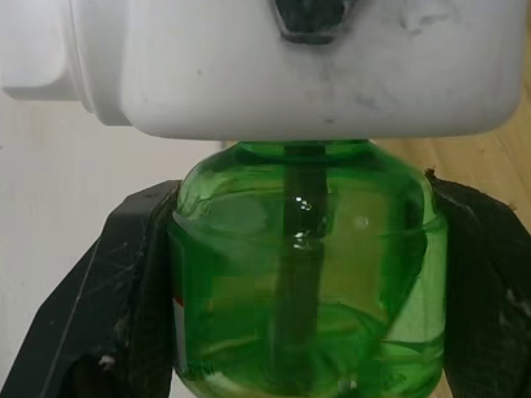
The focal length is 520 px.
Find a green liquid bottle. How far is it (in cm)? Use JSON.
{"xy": [308, 245], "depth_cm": 6.6}
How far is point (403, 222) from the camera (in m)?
0.07
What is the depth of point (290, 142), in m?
0.07
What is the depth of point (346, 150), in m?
0.07
